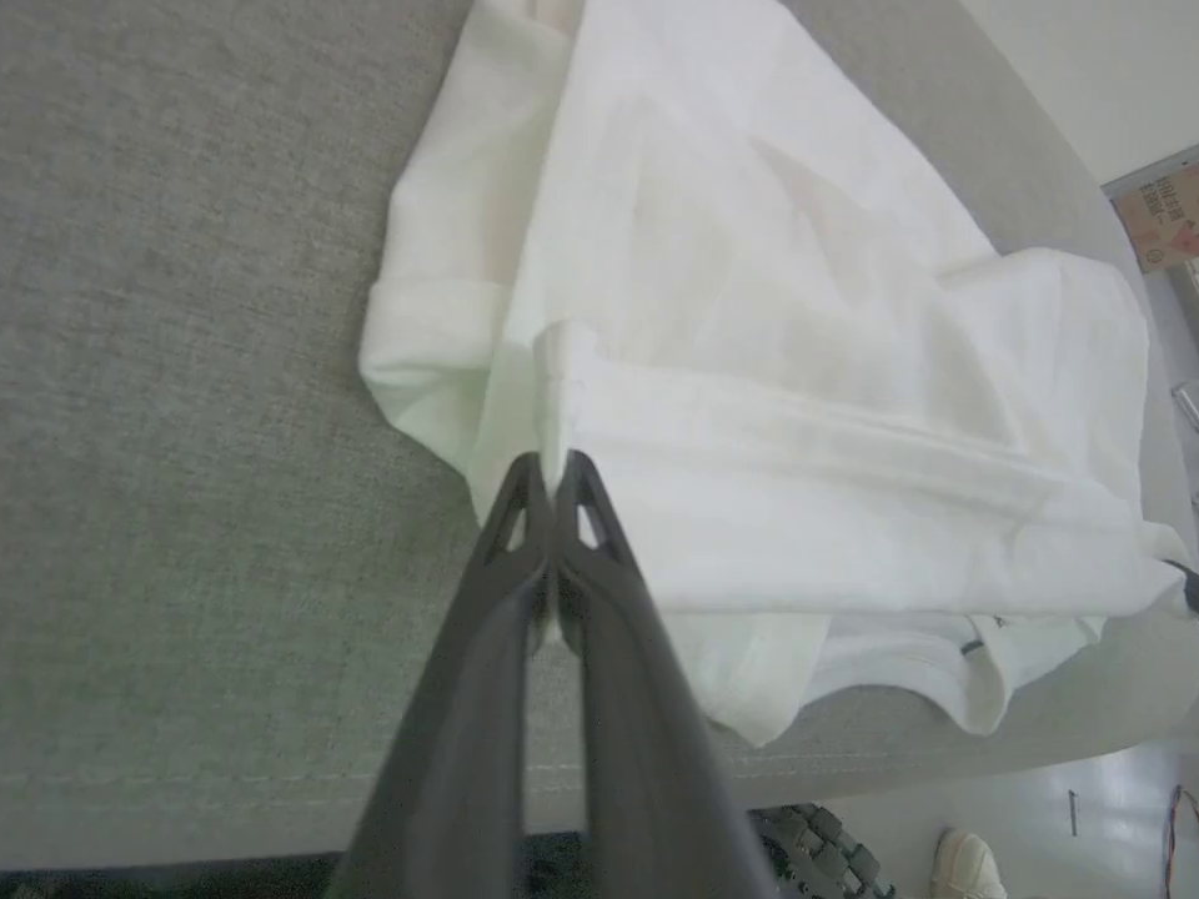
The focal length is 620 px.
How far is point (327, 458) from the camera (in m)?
0.13
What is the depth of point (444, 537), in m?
0.15
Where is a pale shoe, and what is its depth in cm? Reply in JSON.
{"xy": [963, 864], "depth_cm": 89.6}
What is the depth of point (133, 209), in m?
0.12
